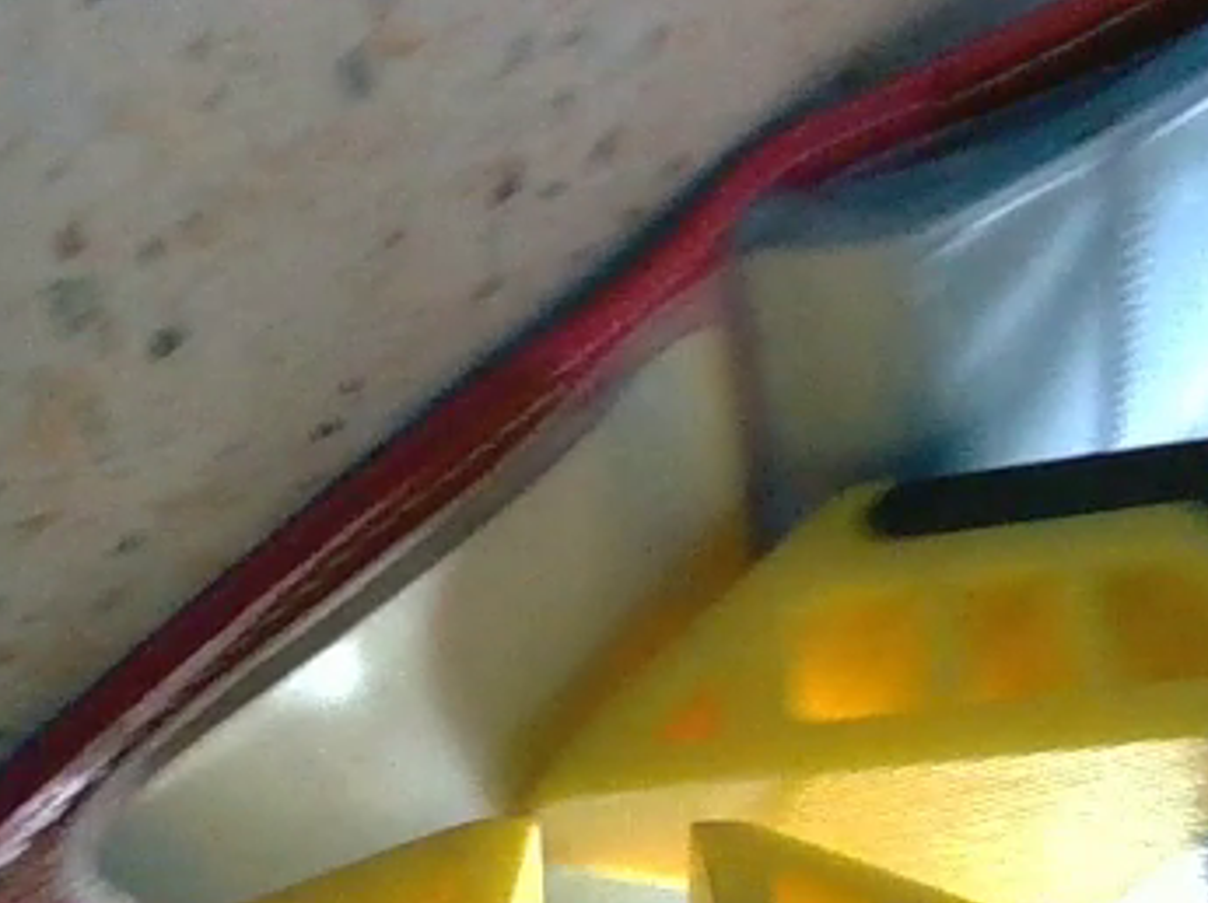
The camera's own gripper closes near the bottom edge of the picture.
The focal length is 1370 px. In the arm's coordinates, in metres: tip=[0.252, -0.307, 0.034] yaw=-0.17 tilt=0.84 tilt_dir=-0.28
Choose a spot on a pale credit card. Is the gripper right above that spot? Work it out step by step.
Pale credit card: pixel (351, 740)
Where the gripper would land: (419, 737)
Error right in the image ≈ -0.006 m
Error up in the image ≈ 0.004 m
Image right, in the arm's axes = (cos(yaw), sin(yaw)) = (cos(-0.17), sin(-0.17)) = (0.986, -0.169)
Image up, in the arm's axes = (-sin(yaw), cos(yaw)) = (0.169, 0.986)
Move = error right × image right + error up × image up = -0.006 × (0.986, -0.169) + 0.004 × (0.169, 0.986) = (-0.005, 0.005) m
Target = tip + move = (0.252, -0.307) + (-0.005, 0.005) = (0.247, -0.302) m
Distance to move = √((-0.005)² + 0.005²) = 0.007 m
Lined up (within 0.02 m)? 0.007 < 0.02, so yes
